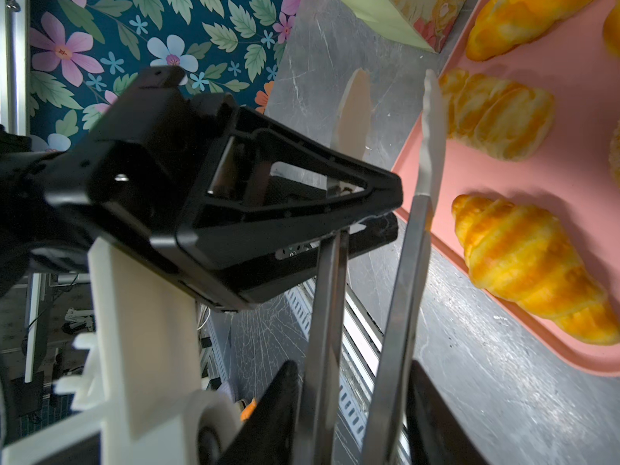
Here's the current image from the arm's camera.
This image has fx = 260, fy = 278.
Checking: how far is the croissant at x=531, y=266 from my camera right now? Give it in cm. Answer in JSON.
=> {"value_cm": 17}
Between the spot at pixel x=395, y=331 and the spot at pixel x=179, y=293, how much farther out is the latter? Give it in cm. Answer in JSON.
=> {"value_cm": 4}
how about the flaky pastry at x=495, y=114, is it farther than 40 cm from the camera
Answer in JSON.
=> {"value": false}
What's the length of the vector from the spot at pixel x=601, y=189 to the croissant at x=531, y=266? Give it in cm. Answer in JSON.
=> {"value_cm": 8}
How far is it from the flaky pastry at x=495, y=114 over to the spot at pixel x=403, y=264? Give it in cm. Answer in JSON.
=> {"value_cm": 19}
